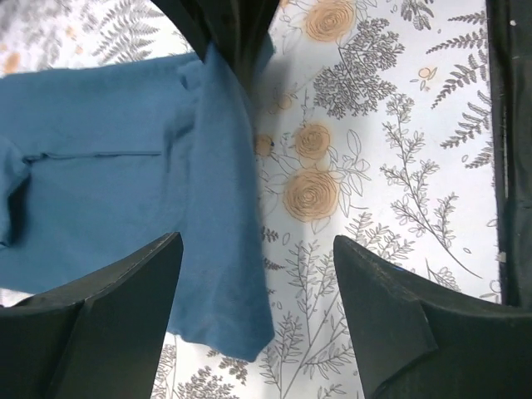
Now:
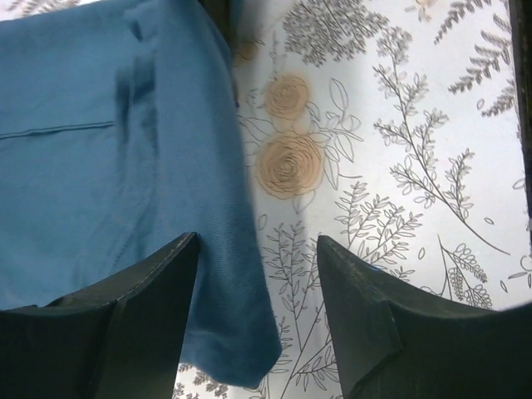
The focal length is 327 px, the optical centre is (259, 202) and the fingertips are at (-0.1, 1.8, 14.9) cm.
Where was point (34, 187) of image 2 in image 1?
[93, 198]
